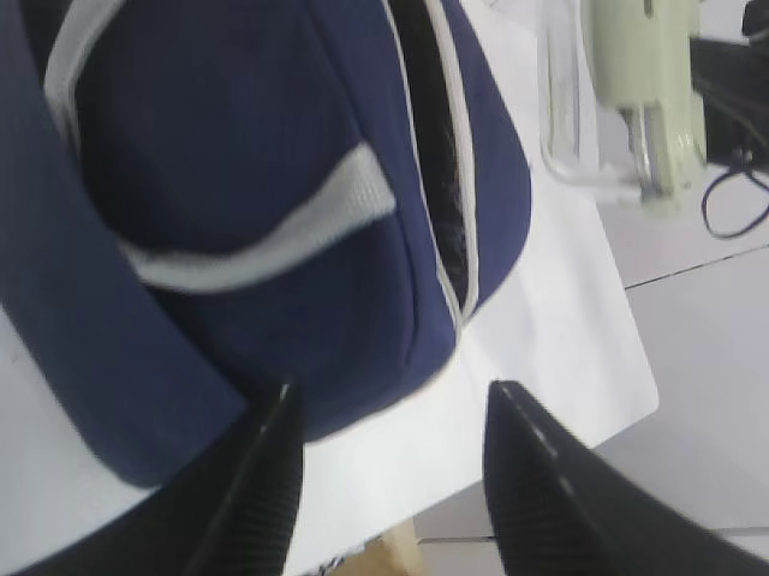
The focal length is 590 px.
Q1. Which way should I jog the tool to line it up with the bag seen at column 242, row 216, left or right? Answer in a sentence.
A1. Horizontally, the bag seen at column 242, row 216 is offset from the gripper to the left.

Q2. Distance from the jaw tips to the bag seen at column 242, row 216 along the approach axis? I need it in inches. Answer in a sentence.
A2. The approach-axis offset between the TCP and the bag seen at column 242, row 216 is 3 in.

